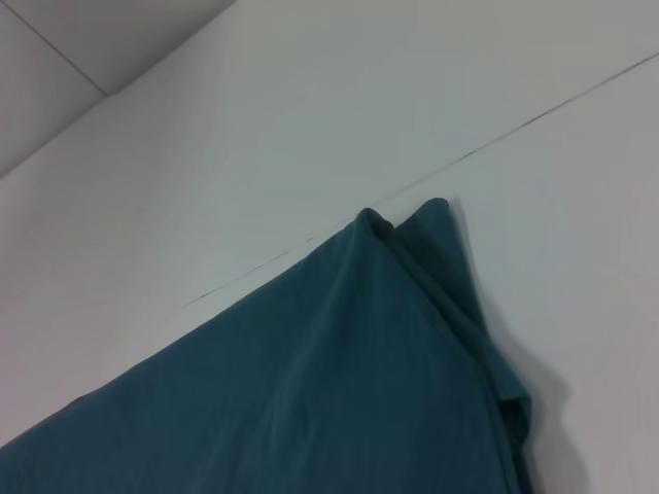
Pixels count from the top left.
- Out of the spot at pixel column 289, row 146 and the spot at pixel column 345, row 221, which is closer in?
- the spot at pixel column 345, row 221
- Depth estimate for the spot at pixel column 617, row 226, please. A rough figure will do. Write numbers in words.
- thirty-two centimetres
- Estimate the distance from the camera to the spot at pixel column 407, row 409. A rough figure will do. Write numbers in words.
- thirty-three centimetres
